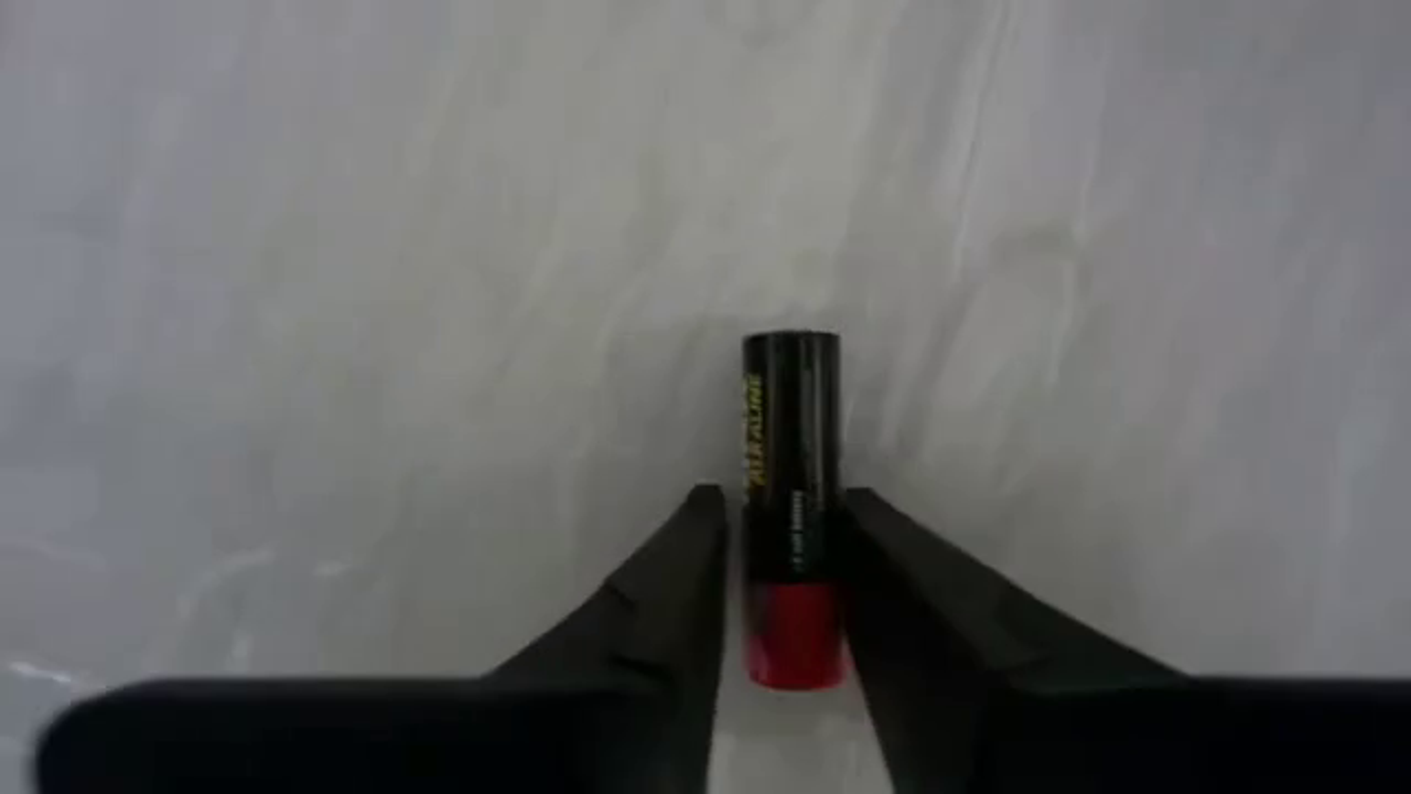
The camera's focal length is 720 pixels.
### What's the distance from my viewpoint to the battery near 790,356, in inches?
3.6

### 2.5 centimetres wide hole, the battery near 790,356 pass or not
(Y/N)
Y.

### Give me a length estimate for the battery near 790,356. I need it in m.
0.046

